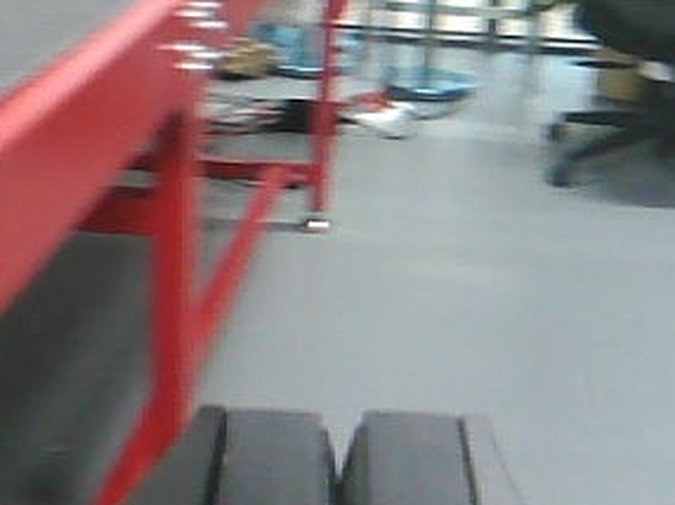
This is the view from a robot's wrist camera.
(1) What distance is the spot at pixel (341, 329) from the camera at?
(A) 223 cm
(B) 329 cm
Solution: A
(2) Between the spot at pixel (633, 350) and the spot at pixel (409, 201), which is nearer the lens?
(A) the spot at pixel (409, 201)
(B) the spot at pixel (633, 350)
Solution: B
(3) So how far away from us is the spot at pixel (515, 274) in this picture?
(A) 159 cm
(B) 392 cm
(C) 249 cm
(D) 101 cm
Solution: C
